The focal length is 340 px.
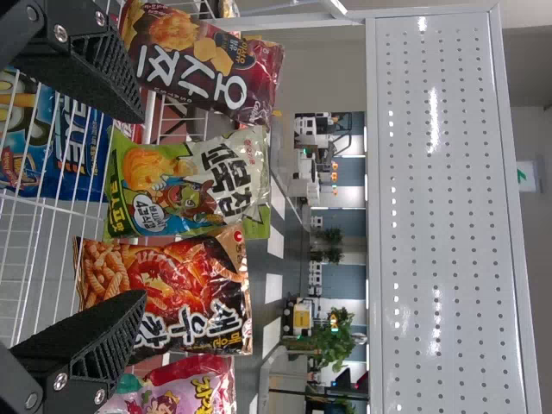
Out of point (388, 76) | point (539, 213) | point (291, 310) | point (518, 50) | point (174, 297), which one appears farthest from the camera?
point (291, 310)

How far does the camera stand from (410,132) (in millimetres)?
472

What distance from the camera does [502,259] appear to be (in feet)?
1.382

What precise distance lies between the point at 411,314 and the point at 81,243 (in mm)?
415

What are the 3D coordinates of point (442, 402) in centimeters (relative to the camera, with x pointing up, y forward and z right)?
(-23.5, 40.0, 19.3)

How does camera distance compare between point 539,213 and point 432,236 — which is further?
point 539,213

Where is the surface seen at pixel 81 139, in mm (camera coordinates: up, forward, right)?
(90, 462, -271)

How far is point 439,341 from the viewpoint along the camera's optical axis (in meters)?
0.414

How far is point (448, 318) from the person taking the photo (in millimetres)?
417

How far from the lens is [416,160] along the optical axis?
46.4 cm

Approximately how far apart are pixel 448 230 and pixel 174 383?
0.391m

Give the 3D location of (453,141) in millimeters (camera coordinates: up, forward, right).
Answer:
(86, 460, 236)

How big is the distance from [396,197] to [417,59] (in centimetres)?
20.8

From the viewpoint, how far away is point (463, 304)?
41.8 cm

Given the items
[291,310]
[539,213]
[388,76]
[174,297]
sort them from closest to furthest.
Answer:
[174,297] < [388,76] < [539,213] < [291,310]

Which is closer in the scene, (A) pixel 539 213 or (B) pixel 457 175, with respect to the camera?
(B) pixel 457 175

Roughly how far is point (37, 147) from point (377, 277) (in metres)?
0.470

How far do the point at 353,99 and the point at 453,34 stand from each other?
1861 millimetres

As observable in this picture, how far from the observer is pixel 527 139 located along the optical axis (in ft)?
7.294

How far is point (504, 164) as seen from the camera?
17.49 inches

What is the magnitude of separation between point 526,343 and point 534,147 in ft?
7.634

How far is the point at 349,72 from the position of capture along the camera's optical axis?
2053 millimetres

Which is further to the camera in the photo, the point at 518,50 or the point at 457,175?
the point at 518,50
